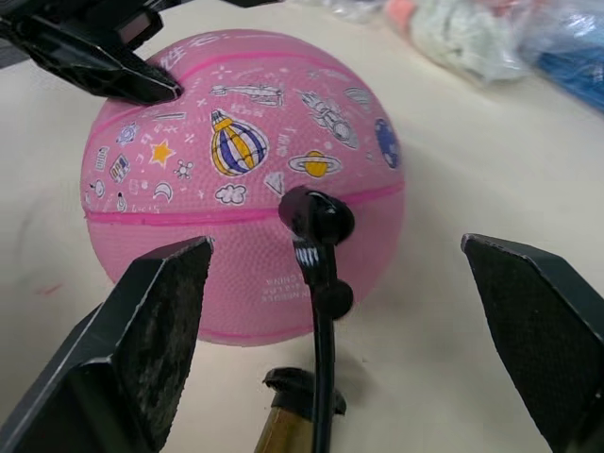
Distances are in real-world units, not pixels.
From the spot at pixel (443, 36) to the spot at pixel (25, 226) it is 49cm.
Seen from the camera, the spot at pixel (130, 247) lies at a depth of 15cm.
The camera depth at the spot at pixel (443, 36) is 43cm.
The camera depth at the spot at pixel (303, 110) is 16cm.
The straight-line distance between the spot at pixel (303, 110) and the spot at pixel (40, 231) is 32cm.
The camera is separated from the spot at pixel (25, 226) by 35cm.
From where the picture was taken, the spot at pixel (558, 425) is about 7cm away.
